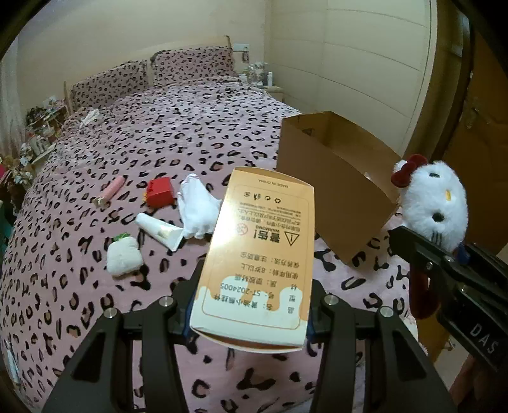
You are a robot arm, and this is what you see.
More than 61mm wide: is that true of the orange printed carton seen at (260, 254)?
no
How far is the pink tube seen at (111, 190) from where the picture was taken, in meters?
0.401m or so.
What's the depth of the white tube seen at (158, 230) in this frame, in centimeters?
I'd say 32.6cm.
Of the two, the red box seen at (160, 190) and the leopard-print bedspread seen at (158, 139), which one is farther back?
Looks like the leopard-print bedspread.
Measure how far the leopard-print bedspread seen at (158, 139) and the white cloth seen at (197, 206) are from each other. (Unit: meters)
It comes to 0.407m.
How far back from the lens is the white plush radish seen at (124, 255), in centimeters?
About 28.0cm.
